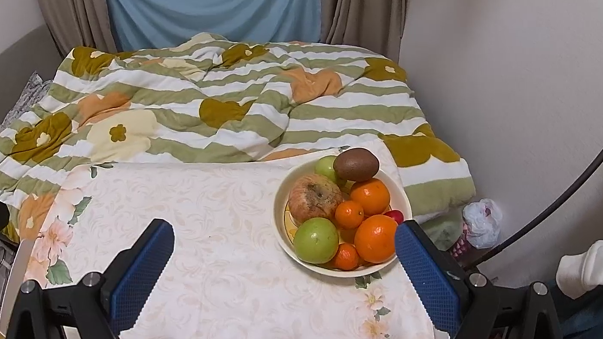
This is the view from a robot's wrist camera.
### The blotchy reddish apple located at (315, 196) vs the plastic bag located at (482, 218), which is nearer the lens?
blotchy reddish apple

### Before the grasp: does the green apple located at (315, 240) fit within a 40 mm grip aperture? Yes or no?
no

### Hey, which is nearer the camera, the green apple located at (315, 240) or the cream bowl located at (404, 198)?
green apple

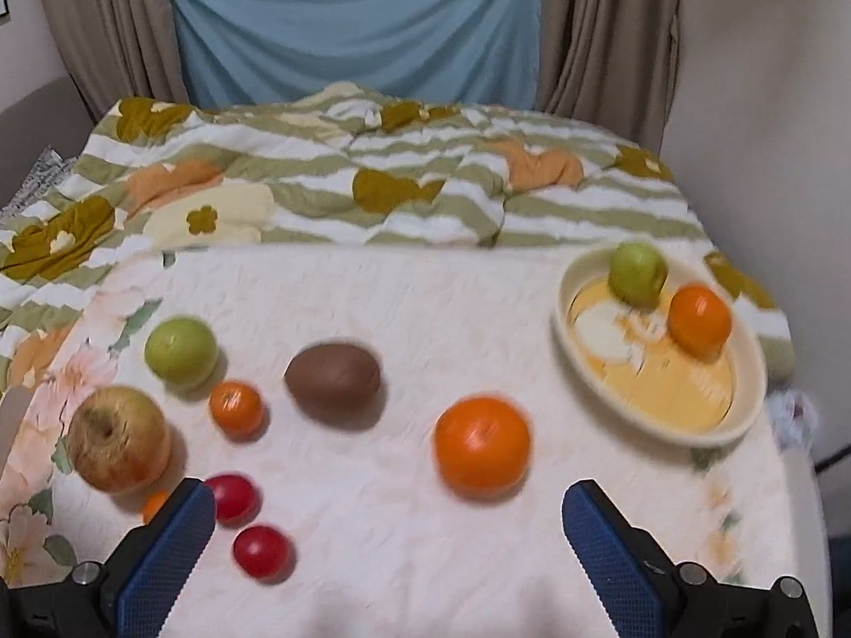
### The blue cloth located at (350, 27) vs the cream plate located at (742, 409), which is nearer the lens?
cream plate

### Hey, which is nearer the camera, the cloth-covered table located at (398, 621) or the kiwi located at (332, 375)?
cloth-covered table

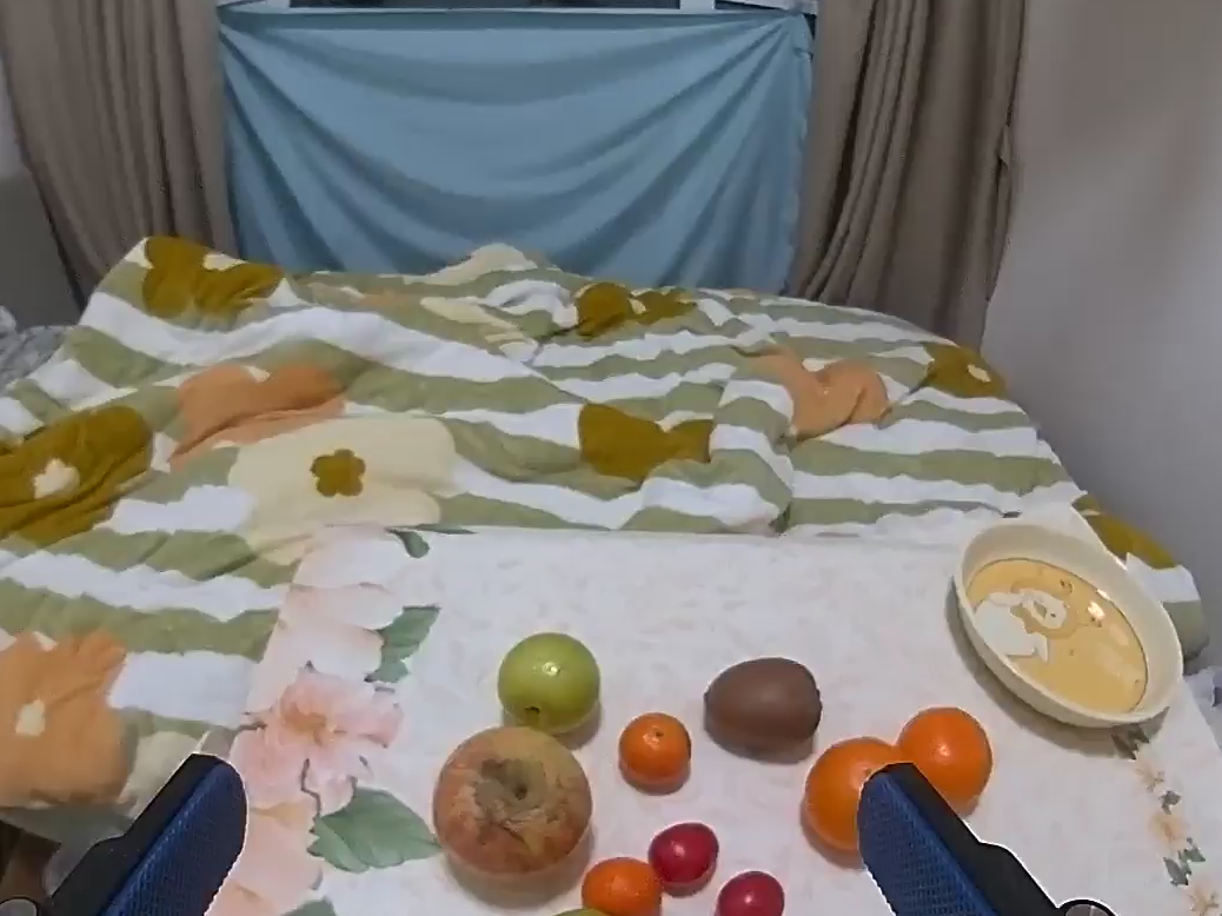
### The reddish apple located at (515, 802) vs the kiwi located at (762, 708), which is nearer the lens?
reddish apple

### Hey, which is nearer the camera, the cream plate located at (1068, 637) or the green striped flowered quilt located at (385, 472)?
cream plate

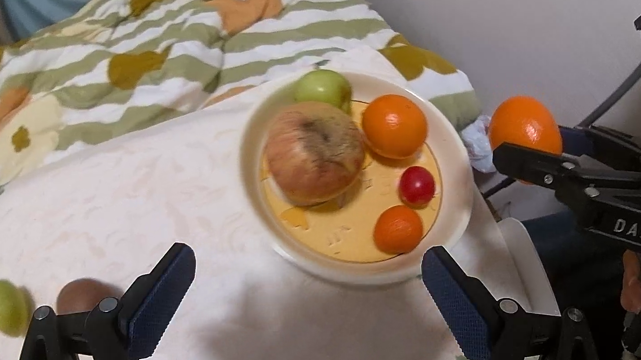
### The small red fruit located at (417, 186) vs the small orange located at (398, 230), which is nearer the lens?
small orange

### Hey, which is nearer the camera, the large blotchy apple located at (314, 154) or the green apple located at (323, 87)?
large blotchy apple

